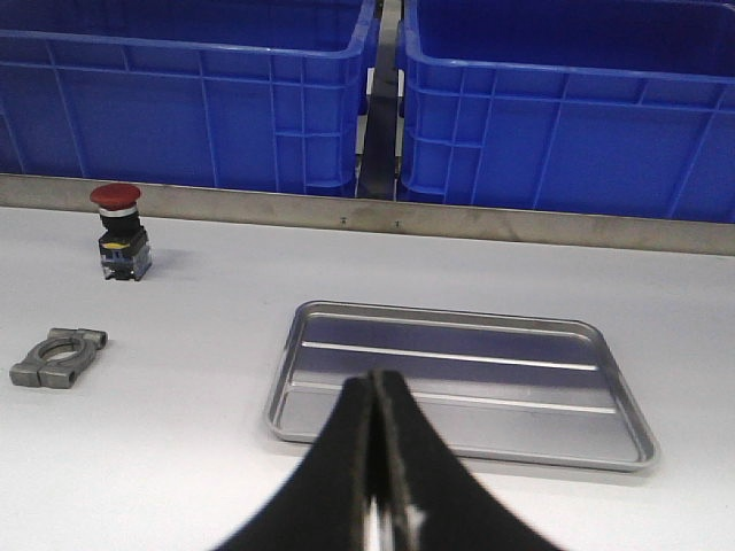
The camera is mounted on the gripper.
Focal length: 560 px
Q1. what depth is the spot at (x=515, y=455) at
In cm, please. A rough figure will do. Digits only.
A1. 33

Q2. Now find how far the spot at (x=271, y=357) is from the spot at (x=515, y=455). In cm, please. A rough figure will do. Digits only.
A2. 17

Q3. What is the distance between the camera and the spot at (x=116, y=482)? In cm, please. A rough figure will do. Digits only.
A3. 30

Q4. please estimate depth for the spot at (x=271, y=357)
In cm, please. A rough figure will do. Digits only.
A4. 40

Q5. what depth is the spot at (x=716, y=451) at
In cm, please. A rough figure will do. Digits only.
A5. 34

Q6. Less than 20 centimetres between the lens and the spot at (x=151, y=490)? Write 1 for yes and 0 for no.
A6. 0

